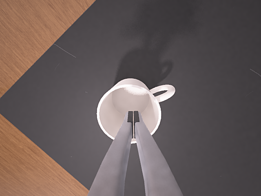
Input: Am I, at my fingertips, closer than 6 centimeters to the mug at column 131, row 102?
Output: no
